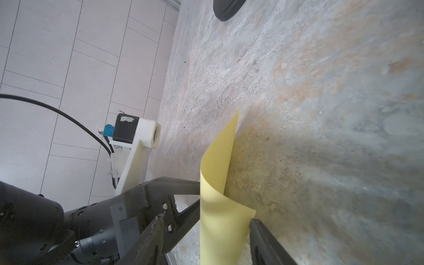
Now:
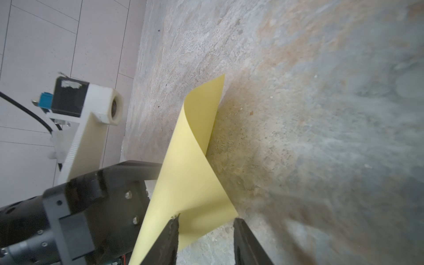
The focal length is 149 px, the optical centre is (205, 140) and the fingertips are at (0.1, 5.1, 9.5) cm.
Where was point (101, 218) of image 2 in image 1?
[146, 223]
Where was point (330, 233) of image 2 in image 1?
[337, 244]
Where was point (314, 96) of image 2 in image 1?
[320, 128]
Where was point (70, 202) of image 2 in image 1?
[127, 208]
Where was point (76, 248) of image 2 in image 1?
[128, 244]
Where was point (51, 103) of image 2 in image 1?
[112, 132]
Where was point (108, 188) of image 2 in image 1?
[151, 199]
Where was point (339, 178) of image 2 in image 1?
[343, 198]
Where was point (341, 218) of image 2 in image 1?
[346, 232]
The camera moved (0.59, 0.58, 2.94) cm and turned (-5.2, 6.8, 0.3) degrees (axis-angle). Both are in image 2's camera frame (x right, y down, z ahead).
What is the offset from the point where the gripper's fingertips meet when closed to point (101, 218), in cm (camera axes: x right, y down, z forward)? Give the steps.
Match in image 1: (146, 223)
Lens distortion: small
With the camera's turn undone = (146, 223) rotated by (5.2, -6.8, -0.3) degrees = (128, 210)
Disparity in x = 128 - 101 = 27 px
Pixels from centre = 128 - 205 = -77 px
Depth = (focal length * move right - pixels from centre * move ahead) / disparity = (149 * 0.59 - (-77) * 2.94) / 27 = (87.91 - (-226.38)) / 27 = 314.29 / 27 = 11.6 cm
Right of the camera ~ -8.1 cm
Down from the camera ~ 5.6 cm
Offset = (right, down, depth) - fingertips = (-8.1, 5.6, 11.6) - (0.1, 5.1, 9.5) = (-8.2, 0.5, 2.1) cm
If I closed now, would that point be between the fingertips? no
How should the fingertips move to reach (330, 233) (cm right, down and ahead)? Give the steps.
Match in image 1: (337, 244)
Lens distortion: small
With the camera's turn undone = (337, 244) rotated by (5.2, -6.8, -0.3) degrees = (303, 217)
Disparity in x = 303 - 330 = -27 px
Pixels from centre = 303 - 205 = 98 px
Depth = (focal length * move right - pixels from centre * move ahead) / disparity = (149 * 0.59 - 98 * 2.94) / (-27) = (87.91 - 288.12) / (-27) = -200.21 / (-27) = 7.4 cm
Right of the camera ~ 6.3 cm
Down from the camera ~ 4.3 cm
Offset = (right, down, depth) - fingertips = (6.3, 4.3, 7.4) - (0.1, 5.1, 9.5) = (6.2, -0.8, -2.1) cm
If I closed now, would that point be between the fingertips? no
